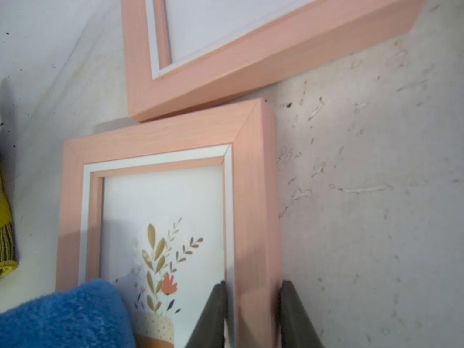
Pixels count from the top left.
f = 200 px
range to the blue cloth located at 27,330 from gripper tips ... 12.4 cm.
